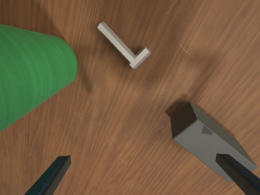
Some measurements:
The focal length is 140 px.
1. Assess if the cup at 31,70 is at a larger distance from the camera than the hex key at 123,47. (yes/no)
no
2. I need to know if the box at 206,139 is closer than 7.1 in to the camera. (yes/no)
yes
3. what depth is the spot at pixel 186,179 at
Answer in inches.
7.3 in
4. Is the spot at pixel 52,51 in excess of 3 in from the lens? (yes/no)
yes
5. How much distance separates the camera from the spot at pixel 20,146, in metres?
0.238 m
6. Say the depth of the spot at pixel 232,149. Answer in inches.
4.5 in
